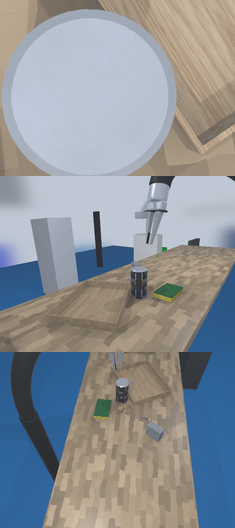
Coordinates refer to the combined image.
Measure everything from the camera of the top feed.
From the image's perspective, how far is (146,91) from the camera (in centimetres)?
18.7

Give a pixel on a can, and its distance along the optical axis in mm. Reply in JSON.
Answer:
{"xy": [89, 96], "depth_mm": 185}

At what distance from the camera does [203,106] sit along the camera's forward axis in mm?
312

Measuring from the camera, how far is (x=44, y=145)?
0.598 ft

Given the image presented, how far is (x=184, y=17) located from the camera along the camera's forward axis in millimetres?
312
